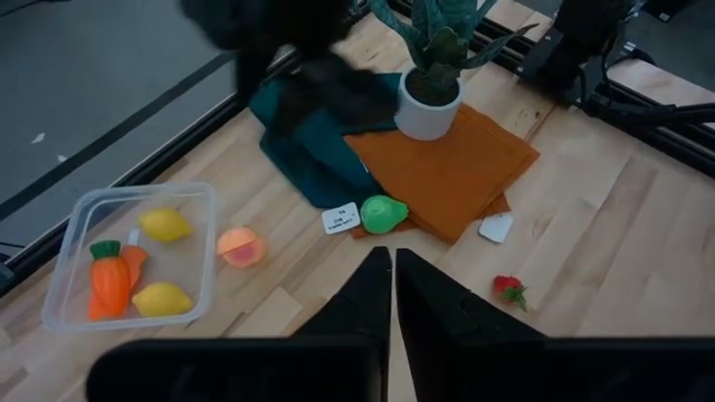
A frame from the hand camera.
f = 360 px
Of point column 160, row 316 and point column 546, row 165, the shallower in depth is point column 160, row 316.
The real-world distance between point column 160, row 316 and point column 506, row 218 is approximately 46 centimetres.
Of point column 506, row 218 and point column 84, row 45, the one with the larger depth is point column 84, row 45.
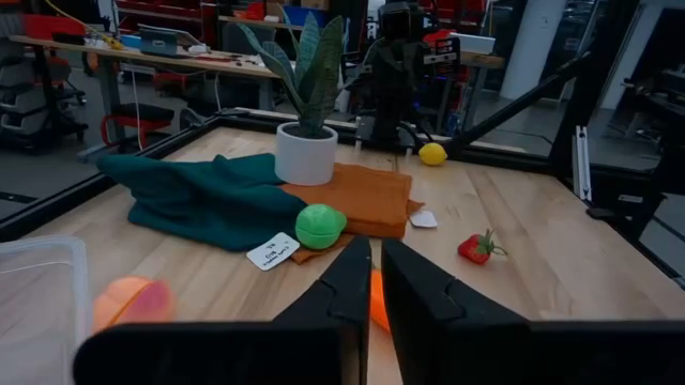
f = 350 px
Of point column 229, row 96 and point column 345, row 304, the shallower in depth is point column 345, row 304.
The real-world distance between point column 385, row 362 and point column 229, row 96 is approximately 283 centimetres.
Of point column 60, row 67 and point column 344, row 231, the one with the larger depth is point column 60, row 67.
